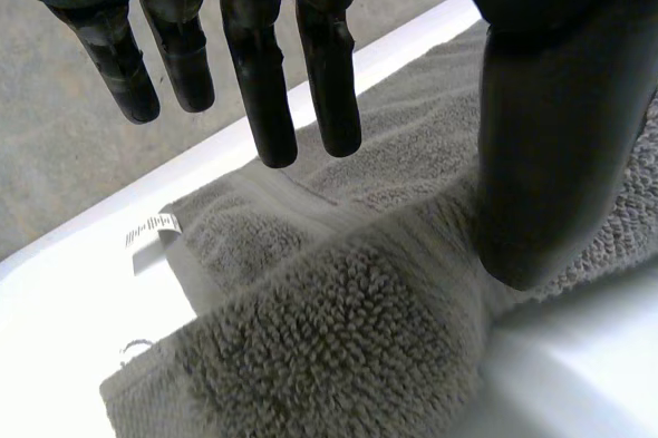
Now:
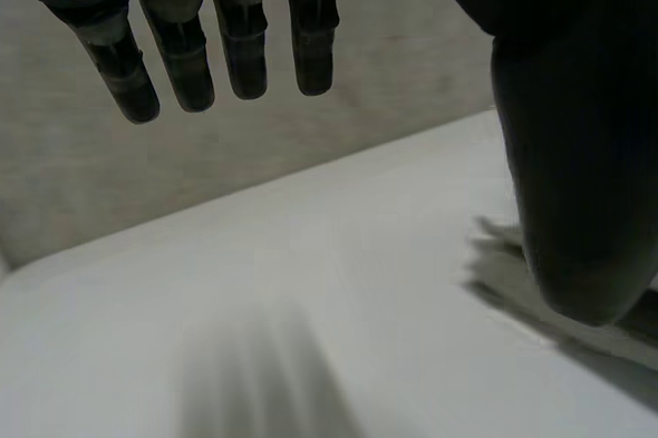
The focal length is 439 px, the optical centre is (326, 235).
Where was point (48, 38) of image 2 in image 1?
out of view
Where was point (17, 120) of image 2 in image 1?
out of view
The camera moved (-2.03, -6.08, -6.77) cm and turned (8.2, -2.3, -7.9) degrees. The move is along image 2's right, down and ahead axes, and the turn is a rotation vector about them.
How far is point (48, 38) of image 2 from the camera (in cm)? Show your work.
In image 1: out of view, so can't triangulate
Depth by eye ≈ 59.0 cm
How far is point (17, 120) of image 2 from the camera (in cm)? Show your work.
In image 1: out of view, so can't triangulate
Depth by eye ≈ 60.5 cm
